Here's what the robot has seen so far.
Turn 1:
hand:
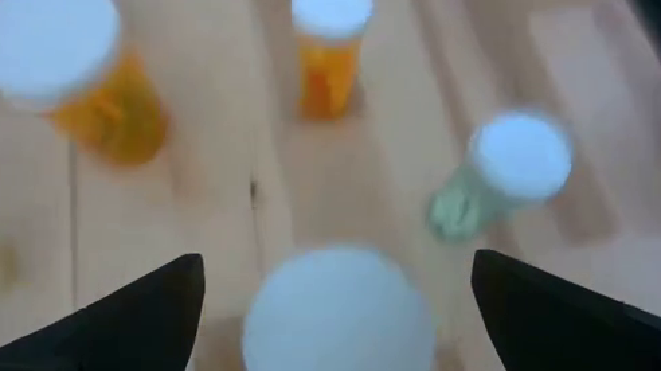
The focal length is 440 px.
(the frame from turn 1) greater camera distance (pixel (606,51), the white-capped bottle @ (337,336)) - pixel (606,51)
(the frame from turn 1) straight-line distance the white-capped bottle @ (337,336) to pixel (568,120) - 155 millimetres
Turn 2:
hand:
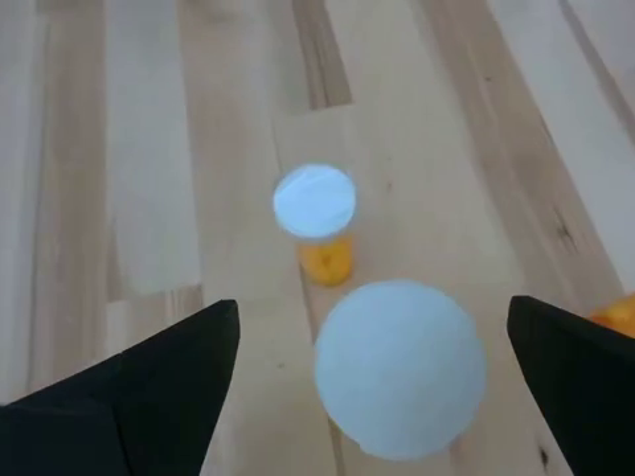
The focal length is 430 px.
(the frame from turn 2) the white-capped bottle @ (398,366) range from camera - 109 millimetres
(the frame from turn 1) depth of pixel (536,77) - 206 millimetres
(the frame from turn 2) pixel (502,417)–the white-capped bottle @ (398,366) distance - 80 millimetres
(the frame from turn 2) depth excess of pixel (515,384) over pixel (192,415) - 83 millimetres
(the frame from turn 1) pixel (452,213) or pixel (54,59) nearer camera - pixel (54,59)
